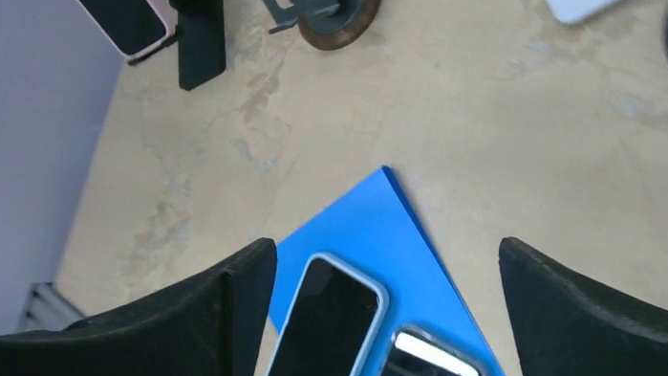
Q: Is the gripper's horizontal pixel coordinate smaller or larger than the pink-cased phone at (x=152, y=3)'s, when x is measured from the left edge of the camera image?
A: larger
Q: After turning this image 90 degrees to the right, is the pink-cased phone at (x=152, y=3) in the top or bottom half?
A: top
